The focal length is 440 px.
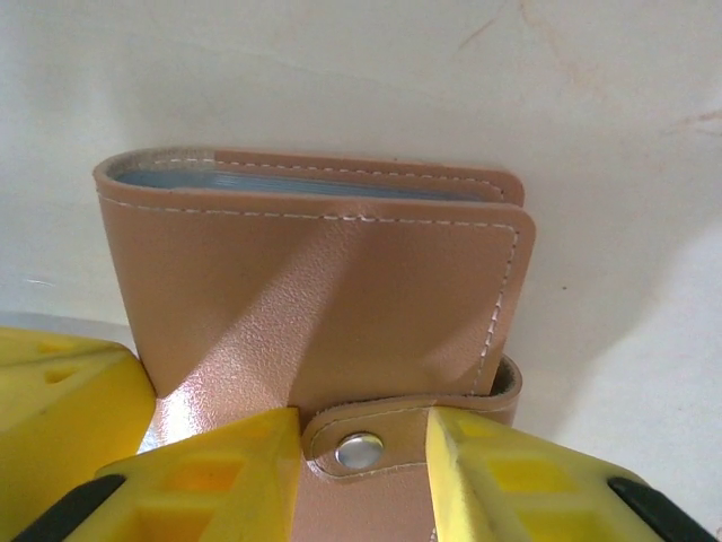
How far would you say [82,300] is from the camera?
107 mm

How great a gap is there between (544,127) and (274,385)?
0.069 m

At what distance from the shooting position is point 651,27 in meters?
0.068

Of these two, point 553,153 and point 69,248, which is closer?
point 553,153

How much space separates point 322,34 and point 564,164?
4.8 cm

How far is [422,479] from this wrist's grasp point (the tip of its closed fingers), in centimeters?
1.9

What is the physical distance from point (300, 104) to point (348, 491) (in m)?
0.083

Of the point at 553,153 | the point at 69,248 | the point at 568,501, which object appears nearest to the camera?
the point at 568,501

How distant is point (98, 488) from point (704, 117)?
11.0 cm

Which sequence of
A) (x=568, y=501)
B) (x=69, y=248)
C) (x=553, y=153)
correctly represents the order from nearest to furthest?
1. (x=568, y=501)
2. (x=553, y=153)
3. (x=69, y=248)

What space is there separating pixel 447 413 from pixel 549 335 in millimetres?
31

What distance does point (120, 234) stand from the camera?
7.4cm

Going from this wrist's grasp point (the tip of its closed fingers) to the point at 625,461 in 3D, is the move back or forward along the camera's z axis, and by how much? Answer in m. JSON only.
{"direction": "forward", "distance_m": 0.019}

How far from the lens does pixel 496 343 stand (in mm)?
82

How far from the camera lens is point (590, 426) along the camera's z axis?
10.8 cm

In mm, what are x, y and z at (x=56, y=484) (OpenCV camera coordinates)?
(-46, 33, 67)

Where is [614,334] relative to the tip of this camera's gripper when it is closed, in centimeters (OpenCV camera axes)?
(5.4, -2.0, 0.1)

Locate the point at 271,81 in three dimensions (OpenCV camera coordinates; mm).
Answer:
(-16, -34, 78)

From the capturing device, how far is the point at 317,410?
0.299 ft

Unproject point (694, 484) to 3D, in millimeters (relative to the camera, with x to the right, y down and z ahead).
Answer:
(87, 55, 114)

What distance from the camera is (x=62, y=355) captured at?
8.4cm

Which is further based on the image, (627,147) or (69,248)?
(69,248)

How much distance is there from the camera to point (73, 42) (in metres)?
0.079

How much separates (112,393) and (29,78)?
2.41 inches

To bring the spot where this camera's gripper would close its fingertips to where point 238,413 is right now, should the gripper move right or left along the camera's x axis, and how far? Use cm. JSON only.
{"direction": "left", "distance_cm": 2.6}

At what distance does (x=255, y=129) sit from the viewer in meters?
0.083

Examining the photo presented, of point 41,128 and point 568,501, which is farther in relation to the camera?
point 41,128
